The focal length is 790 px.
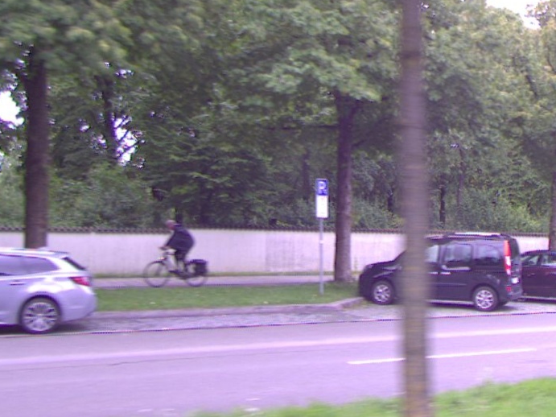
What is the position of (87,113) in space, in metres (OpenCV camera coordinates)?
(-10.26, -5.04, 45.90)

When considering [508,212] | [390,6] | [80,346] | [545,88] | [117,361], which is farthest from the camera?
[508,212]

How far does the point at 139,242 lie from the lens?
31.0 meters

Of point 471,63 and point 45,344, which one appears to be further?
point 471,63

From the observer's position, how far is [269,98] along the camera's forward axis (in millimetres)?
21406

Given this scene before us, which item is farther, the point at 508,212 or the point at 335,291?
the point at 508,212

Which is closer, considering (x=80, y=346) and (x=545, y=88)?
(x=80, y=346)

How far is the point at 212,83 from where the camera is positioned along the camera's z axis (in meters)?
24.5

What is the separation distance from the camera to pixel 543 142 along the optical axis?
24.2 meters

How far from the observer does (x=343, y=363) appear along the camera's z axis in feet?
31.5

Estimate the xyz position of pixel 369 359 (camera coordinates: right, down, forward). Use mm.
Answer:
(1152, 1795, 9741)

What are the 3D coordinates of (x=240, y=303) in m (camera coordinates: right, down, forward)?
(-0.78, 2.05, 18.09)

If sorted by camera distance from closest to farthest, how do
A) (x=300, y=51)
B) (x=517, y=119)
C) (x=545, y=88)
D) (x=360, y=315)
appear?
(x=360, y=315) → (x=300, y=51) → (x=517, y=119) → (x=545, y=88)

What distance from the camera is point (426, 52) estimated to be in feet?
62.2

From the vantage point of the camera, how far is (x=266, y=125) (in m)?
24.1

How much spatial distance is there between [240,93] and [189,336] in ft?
32.0

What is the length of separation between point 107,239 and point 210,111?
27.1 ft

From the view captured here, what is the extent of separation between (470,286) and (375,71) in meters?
5.53

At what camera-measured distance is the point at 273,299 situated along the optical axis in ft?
60.6

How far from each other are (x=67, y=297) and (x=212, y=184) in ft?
59.4

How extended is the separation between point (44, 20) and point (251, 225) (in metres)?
18.5

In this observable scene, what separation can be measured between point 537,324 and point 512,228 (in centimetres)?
2553

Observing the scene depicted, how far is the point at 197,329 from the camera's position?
1391 cm
